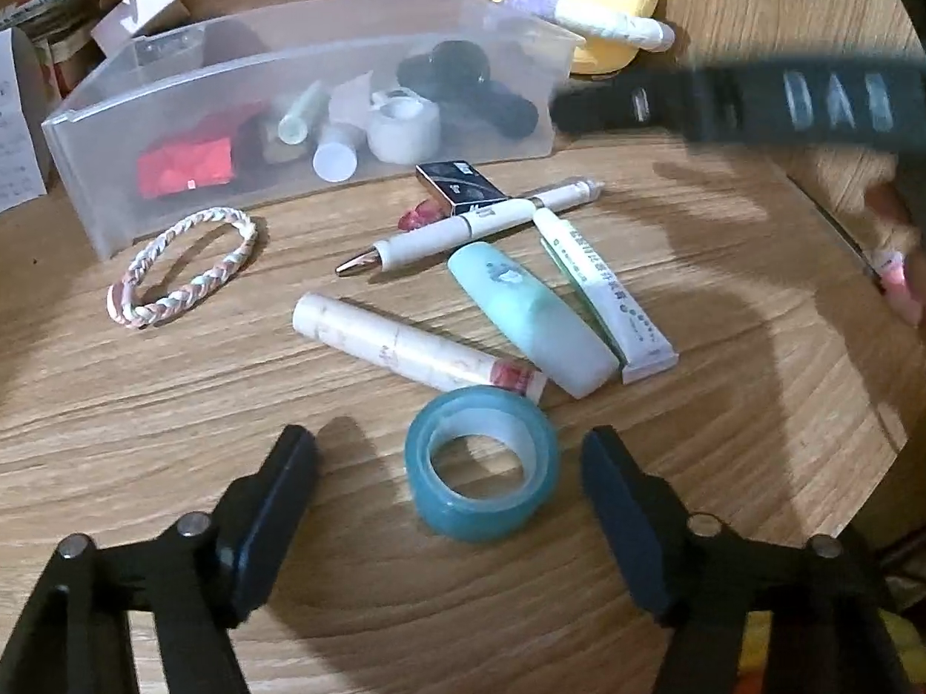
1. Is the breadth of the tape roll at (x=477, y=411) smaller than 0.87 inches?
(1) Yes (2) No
2
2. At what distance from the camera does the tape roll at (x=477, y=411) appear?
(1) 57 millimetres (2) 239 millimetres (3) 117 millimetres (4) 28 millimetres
3
